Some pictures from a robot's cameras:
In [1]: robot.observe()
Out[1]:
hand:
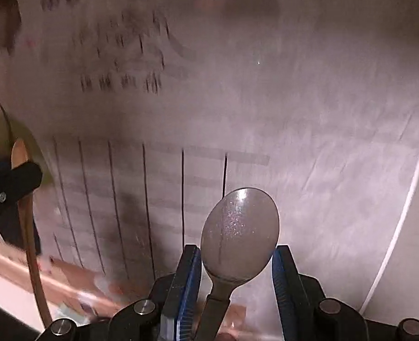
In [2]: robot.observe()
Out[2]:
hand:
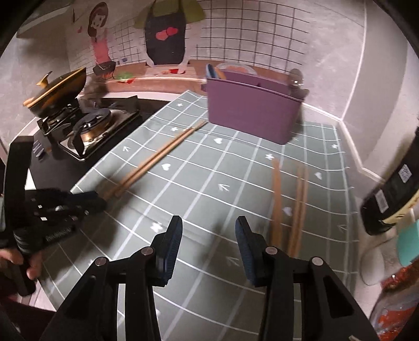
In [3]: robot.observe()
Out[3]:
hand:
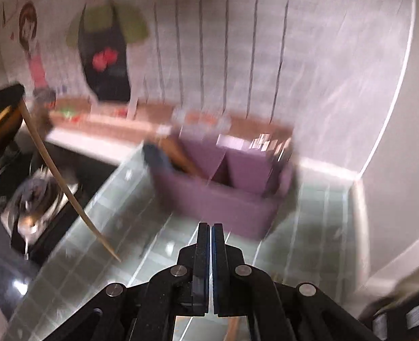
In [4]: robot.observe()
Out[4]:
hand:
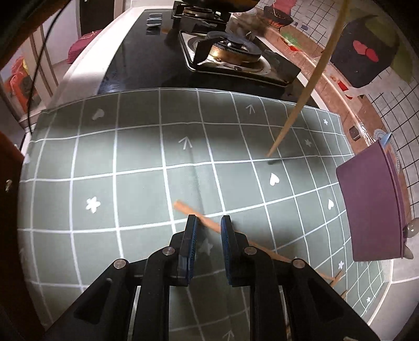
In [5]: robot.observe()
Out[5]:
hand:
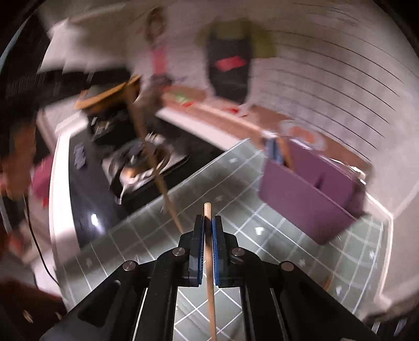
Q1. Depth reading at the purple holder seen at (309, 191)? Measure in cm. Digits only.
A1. 20.1

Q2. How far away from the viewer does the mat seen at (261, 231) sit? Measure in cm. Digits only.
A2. 26.0

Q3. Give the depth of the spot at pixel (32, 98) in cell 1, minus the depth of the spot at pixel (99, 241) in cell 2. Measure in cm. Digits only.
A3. 11.9

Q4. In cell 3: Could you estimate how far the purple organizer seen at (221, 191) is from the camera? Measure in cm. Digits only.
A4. 23.7

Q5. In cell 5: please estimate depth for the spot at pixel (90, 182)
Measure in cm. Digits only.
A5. 35.0

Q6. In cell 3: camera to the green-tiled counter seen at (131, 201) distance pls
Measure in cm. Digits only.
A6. 34.9

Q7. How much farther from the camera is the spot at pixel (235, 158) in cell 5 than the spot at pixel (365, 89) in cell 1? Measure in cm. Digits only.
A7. 18.0

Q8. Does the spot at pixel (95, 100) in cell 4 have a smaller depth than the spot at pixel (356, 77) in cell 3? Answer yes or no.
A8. Yes.

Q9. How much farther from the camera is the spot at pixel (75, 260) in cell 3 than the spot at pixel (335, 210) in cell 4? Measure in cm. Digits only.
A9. 7.7

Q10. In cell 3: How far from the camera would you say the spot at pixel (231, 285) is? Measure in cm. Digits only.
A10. 7.2

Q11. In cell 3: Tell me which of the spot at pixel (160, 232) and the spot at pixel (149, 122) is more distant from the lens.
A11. spot at pixel (149, 122)

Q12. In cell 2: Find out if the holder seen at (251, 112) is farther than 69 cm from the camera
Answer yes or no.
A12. No.

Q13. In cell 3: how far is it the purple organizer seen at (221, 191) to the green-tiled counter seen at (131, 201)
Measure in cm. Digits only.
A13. 19.3

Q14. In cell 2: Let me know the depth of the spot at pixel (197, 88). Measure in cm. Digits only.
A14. 42.4

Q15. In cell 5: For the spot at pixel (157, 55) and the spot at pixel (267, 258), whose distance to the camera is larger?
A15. spot at pixel (157, 55)

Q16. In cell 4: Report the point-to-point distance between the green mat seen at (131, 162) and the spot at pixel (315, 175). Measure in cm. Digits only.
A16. 23.0

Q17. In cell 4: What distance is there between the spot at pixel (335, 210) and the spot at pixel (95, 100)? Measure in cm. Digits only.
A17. 35.6

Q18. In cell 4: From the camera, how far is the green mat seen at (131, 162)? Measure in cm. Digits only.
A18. 13.7

